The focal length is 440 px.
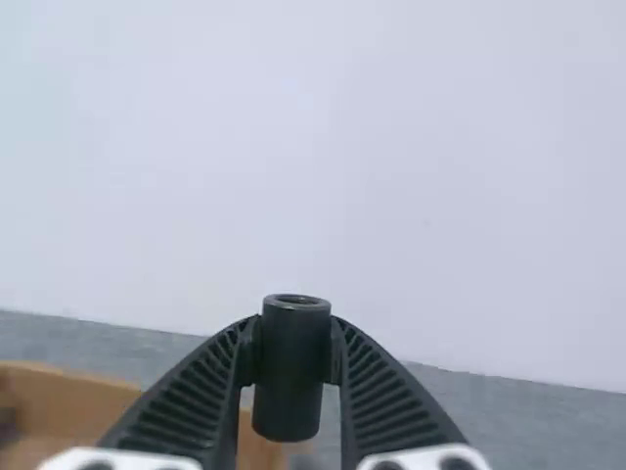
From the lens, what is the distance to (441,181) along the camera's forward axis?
0.35 m

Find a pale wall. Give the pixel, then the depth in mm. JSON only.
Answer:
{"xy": [313, 128], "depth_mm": 336}

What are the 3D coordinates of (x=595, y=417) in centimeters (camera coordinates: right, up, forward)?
(22.0, -14.7, 35.5)

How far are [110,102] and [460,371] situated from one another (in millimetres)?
358

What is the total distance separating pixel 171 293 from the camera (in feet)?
1.19

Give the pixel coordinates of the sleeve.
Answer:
(290, 367)

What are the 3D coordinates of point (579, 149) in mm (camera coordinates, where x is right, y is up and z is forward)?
(203, 68, 350)

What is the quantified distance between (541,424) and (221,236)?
283 millimetres

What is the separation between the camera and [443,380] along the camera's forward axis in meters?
0.37

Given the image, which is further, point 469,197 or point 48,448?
point 469,197

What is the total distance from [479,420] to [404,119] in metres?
0.23

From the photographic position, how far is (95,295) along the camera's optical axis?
0.36 metres

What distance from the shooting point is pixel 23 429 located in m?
0.23

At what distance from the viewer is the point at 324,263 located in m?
0.36

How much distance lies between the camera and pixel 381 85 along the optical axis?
0.33 m

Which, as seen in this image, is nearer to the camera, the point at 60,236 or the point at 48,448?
the point at 48,448

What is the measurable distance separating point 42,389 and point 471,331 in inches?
12.31

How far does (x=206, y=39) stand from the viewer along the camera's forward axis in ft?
1.05

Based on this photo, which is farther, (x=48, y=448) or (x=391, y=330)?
(x=391, y=330)
